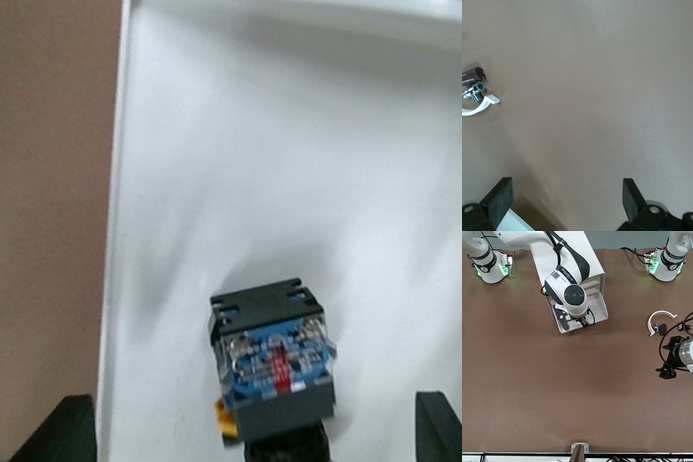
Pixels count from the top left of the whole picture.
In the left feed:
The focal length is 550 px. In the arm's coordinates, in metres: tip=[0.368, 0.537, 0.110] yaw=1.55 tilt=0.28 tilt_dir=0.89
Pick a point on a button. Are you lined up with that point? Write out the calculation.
Button: at (275, 392)
Going straight down, the gripper lands at: (252, 390)
Error right in the picture: about 0.008 m
Error up in the picture: about -0.001 m
Picture right, in the arm's axes = (cos(yaw), sin(yaw)) = (cos(1.55), sin(1.55)) = (0.021, 1.000)
Picture up, in the arm's axes = (-sin(yaw), cos(yaw)) = (-1.000, 0.021)
Move = error right * picture right + error up * picture up = 0.008 * (0.021, 1.000) + (-0.001) * (-1.000, 0.021) = (0.001, 0.008) m
Goal = tip + move = (0.368, 0.537) + (0.001, 0.008) = (0.369, 0.545) m
Length of the move = sqrt(0.001^2 + 0.008^2) = 0.008 m
Lined up (within 0.02 m)? 0.008 < 0.02, so yes
